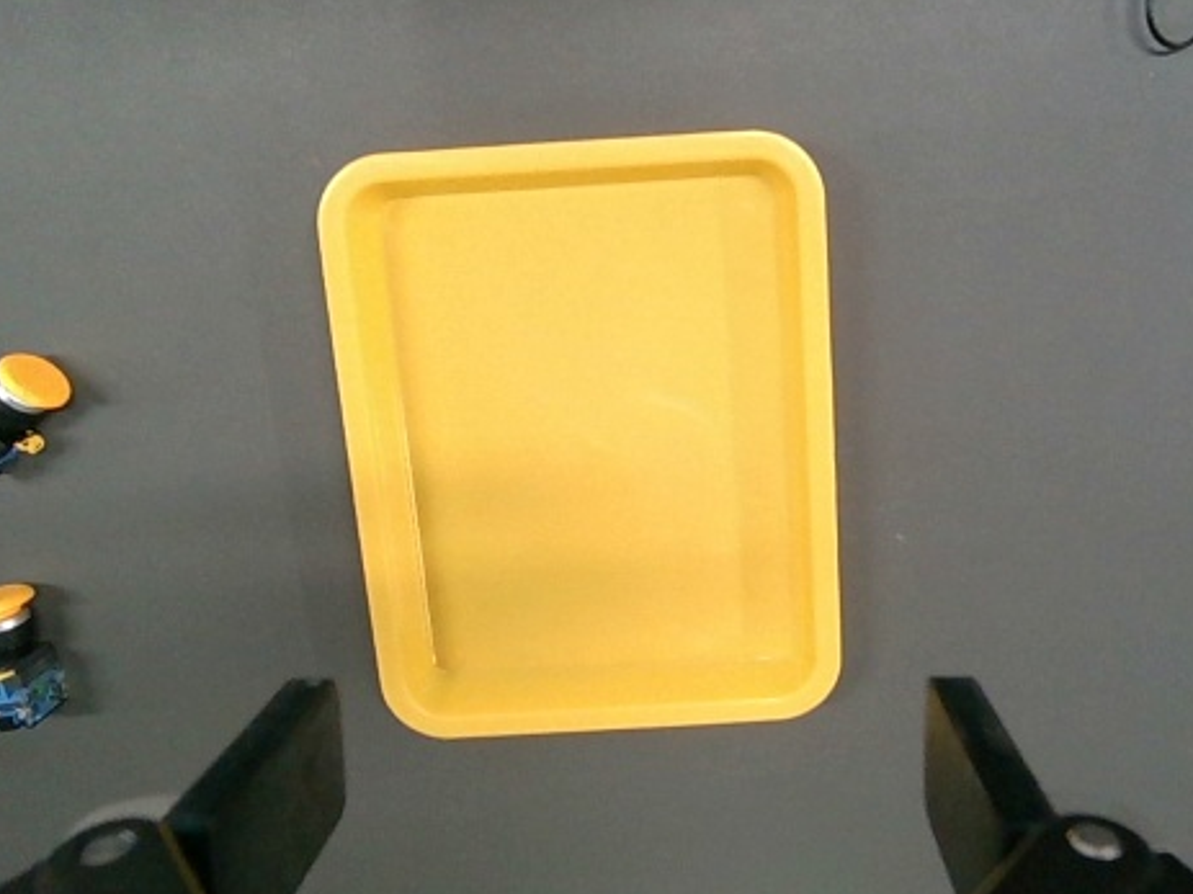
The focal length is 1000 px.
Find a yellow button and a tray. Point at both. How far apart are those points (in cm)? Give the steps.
Yellow button: at (29, 377), depth ≈ 54.5 cm
Tray: at (583, 359), depth ≈ 55.9 cm
Gap across the image ≈ 30.5 cm
Depth gap = 55.9 - 54.5 = 1.4 cm
Total distance = sqrt(gap across the image^2 + depth gap^2) = sqrt(30.5^2 + 1.4^2) = 30.5 cm
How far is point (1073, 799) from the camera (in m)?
0.612
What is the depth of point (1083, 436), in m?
0.567
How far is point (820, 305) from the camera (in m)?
0.525
